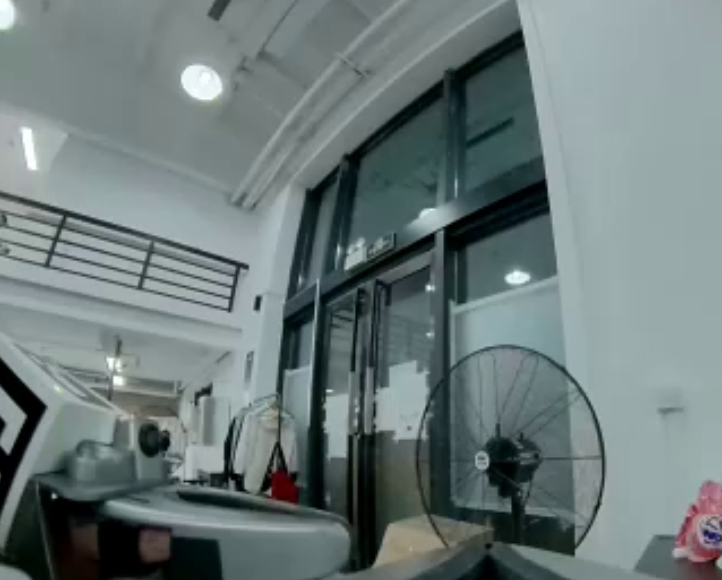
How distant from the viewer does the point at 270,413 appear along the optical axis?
3.033m

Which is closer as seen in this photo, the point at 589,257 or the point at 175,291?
the point at 589,257

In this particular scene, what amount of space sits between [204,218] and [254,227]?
72.7 cm

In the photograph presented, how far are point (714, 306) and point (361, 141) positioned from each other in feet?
13.578

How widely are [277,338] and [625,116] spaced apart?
3.789 metres

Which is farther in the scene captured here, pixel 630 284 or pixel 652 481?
pixel 630 284

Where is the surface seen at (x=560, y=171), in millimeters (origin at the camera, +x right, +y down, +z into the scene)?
(889, -618, 1458)

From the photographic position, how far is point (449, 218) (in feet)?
7.703

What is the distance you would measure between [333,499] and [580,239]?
8.717 feet

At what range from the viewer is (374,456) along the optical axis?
2.344 m

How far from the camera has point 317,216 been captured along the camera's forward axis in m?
4.682

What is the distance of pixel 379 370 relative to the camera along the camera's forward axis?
2580 mm

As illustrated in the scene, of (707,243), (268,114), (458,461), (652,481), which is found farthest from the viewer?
(268,114)

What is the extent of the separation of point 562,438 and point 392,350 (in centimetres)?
162.4

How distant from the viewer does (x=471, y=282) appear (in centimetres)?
219.3

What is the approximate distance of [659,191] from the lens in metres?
1.019

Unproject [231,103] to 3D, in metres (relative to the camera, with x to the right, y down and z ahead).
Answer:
(-1.691, -2.335, 4.406)

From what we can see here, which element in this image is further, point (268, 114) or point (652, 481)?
point (268, 114)

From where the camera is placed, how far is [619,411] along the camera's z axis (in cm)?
89.1

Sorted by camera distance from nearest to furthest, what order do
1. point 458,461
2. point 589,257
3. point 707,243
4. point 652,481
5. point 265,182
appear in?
point 652,481
point 707,243
point 589,257
point 458,461
point 265,182

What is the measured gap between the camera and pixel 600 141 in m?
1.321

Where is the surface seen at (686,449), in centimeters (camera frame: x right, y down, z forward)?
(99.5, 46.0, 65.4)

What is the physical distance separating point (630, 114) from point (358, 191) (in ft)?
10.090
